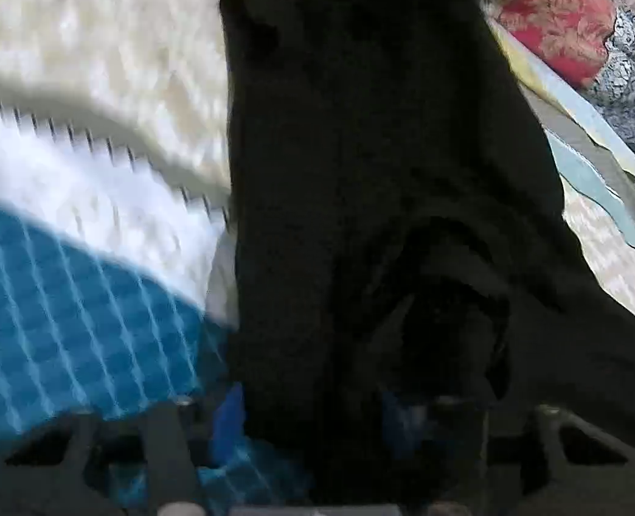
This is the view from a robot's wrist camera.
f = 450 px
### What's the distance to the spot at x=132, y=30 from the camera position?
approx. 207 millimetres

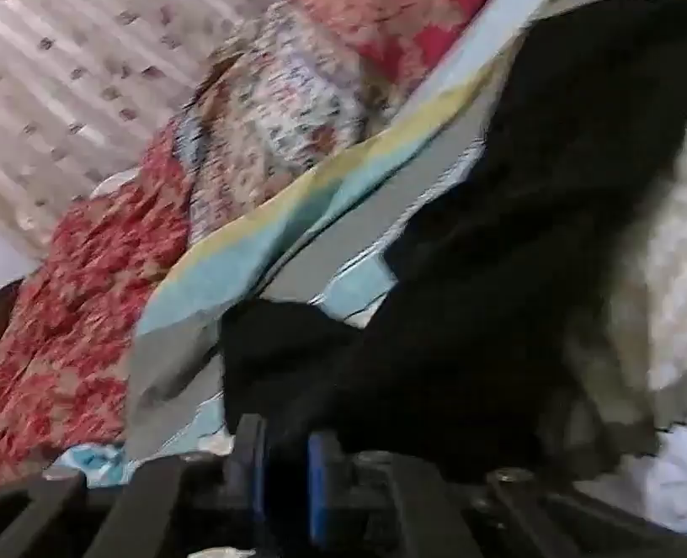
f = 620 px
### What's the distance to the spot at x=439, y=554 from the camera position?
approx. 68 millimetres

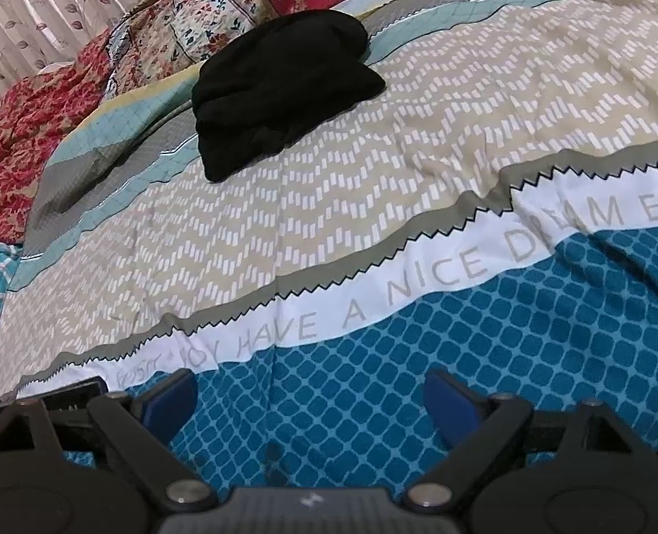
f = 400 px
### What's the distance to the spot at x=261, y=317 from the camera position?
approx. 263 millimetres

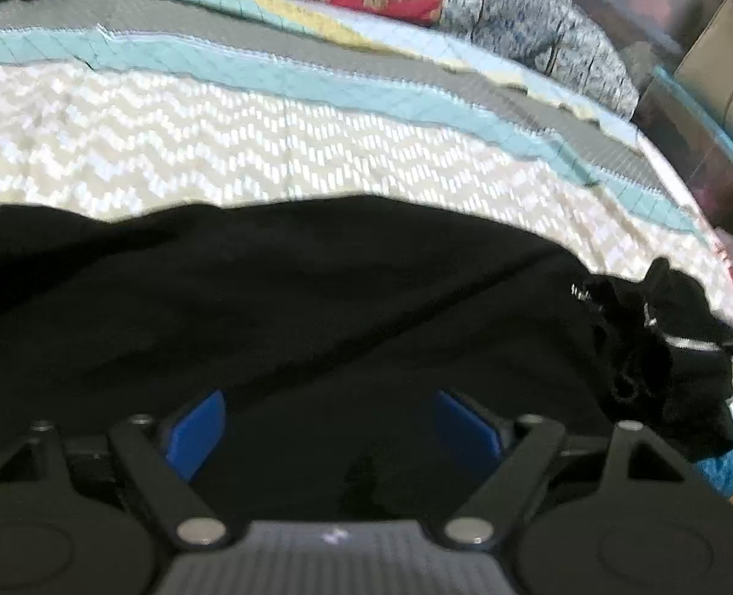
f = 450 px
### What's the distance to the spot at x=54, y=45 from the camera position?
approx. 333 millimetres

